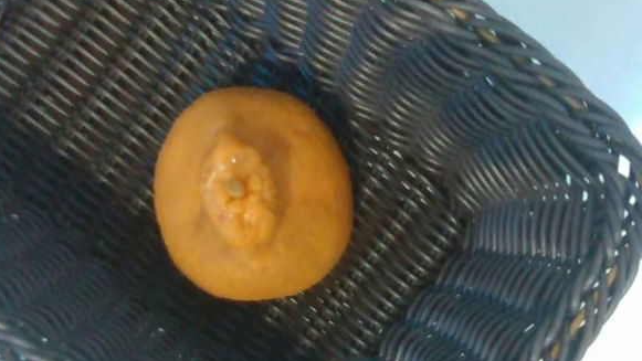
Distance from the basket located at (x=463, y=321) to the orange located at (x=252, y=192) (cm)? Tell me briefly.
Roughly 11.8 centimeters in a straight line.
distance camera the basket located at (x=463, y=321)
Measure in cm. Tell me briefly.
Estimated at 26.8 centimeters.
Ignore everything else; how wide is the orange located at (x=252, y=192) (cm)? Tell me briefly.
About 9.5 centimeters, judging by the image.
